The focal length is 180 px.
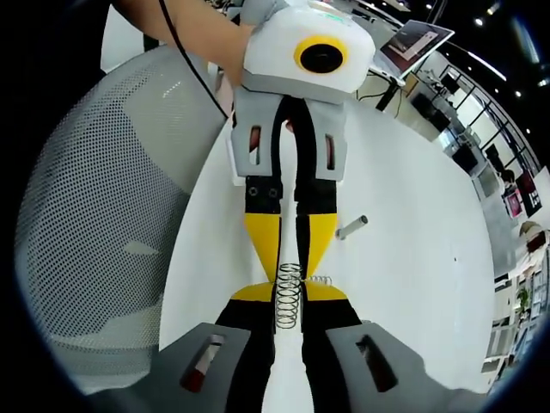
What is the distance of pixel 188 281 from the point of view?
0.559ft

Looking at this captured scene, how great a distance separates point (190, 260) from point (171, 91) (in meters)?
0.22

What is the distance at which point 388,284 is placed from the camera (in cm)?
22.5

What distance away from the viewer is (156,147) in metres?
0.18

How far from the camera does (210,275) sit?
181 mm

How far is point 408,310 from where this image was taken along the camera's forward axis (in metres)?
0.21

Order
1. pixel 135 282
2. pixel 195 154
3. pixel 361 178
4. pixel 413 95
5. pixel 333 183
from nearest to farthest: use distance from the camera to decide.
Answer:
pixel 333 183, pixel 135 282, pixel 195 154, pixel 361 178, pixel 413 95

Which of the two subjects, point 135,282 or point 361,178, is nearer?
point 135,282

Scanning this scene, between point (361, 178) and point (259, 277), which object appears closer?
point (259, 277)

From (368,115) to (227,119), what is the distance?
0.40 m

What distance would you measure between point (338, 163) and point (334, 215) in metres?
0.04

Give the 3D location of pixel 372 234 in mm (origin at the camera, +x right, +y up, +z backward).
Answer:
(141, -48, -259)

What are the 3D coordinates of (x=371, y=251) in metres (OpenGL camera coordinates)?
(0.134, -0.072, -0.245)

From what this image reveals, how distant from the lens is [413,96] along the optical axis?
3.15m

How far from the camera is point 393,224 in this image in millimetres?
280

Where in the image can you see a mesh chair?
[95,216]

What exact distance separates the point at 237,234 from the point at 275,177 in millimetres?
125

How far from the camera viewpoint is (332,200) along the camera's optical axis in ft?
0.38
